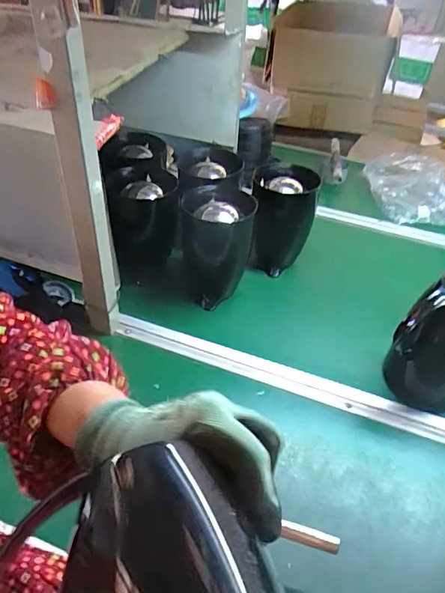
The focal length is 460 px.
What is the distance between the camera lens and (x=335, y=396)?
711 millimetres

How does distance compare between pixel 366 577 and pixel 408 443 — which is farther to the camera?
pixel 408 443

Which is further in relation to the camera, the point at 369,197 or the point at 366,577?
the point at 369,197

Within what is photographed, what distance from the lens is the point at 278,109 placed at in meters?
1.647

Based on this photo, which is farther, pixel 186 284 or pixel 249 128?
pixel 249 128

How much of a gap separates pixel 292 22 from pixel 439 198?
1.372 meters

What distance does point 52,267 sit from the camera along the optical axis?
798 millimetres

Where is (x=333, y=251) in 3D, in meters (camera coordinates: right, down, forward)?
(0.238, -0.095, 0.976)

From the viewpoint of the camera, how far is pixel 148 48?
3.017 ft

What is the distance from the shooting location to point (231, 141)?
1.088 m

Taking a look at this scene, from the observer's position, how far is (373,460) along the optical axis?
0.631 metres

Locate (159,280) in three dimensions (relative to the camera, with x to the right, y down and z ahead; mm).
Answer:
(-125, -32, 914)

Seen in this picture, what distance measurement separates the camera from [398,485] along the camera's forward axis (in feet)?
1.987

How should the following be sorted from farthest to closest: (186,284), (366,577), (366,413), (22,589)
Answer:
1. (186,284)
2. (366,413)
3. (366,577)
4. (22,589)

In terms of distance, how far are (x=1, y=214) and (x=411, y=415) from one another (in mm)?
728

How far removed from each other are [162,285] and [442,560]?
632 mm

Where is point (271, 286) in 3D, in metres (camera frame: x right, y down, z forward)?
(0.102, -0.021, 0.950)

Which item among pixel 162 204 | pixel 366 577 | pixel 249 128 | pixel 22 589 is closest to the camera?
pixel 22 589

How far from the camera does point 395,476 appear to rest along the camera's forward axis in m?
0.615

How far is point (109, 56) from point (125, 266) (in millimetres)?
409

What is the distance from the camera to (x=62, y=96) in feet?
1.729

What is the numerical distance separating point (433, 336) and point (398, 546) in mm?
288

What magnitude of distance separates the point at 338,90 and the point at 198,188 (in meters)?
1.199
